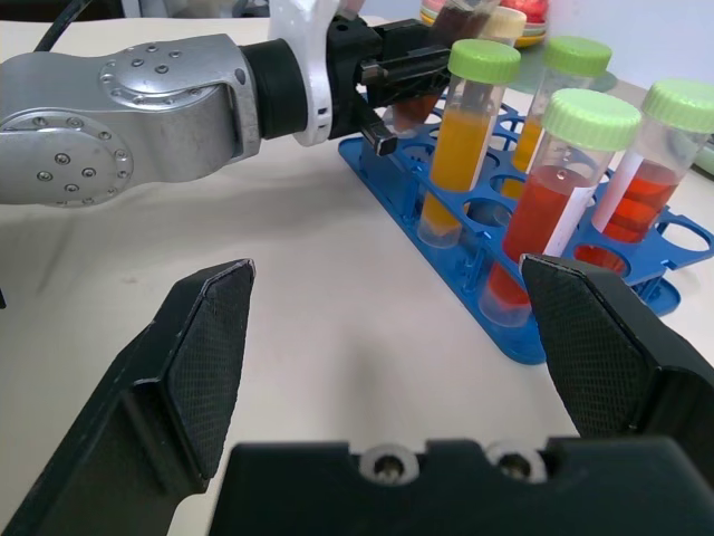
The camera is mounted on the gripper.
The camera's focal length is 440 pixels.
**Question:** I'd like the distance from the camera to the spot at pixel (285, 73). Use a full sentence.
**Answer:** The spot at pixel (285, 73) has a depth from the camera of 8.3 in.

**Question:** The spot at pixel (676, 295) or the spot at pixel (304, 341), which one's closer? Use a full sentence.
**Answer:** In the comparison between the spot at pixel (304, 341) and the spot at pixel (676, 295), the closer to the camera is the spot at pixel (304, 341).

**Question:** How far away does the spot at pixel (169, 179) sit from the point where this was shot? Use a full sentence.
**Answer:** The spot at pixel (169, 179) appears at a camera distance of 8.4 in.

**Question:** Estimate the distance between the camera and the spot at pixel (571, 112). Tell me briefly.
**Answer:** The depth of the spot at pixel (571, 112) is 6.2 in.

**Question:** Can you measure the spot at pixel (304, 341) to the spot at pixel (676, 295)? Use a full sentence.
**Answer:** The spot at pixel (304, 341) and the spot at pixel (676, 295) sit about 8.6 in from each other.

